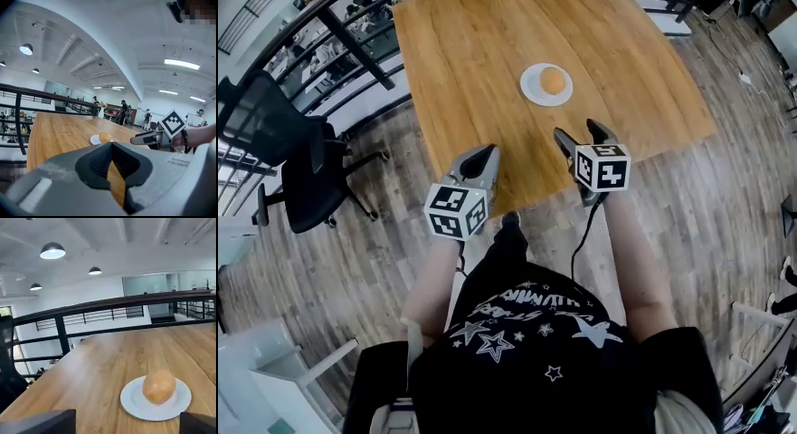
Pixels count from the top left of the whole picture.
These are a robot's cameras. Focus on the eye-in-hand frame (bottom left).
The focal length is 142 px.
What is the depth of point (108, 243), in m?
5.37
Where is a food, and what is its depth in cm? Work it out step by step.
Pixel: (159, 386)
Edge pixels: (159, 369), (159, 404)
Span in pixels = 404 - 369 = 35 px
Actual span ≈ 6.8 cm
Distance = focal length · actual span / span in pixels = 142 · 6.8 / 35 = 27.6 cm
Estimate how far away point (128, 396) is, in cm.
31.6
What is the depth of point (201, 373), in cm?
37.5
